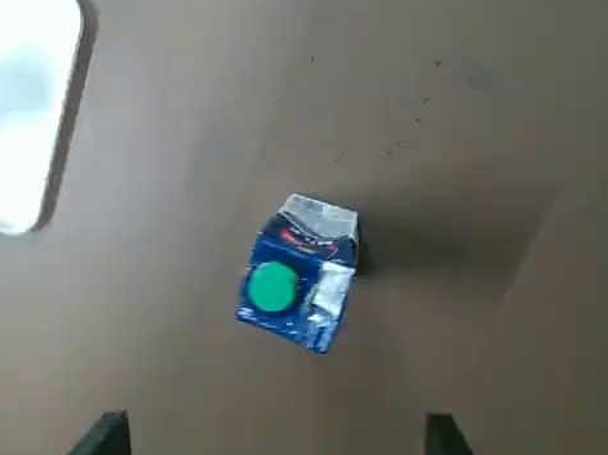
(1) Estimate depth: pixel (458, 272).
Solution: 51.8 centimetres
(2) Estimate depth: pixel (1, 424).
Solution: 60.2 centimetres
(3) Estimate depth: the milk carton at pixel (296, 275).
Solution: 34.1 centimetres
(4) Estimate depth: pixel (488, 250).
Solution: 51.2 centimetres
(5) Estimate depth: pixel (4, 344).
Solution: 58.4 centimetres
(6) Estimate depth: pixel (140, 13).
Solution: 50.9 centimetres
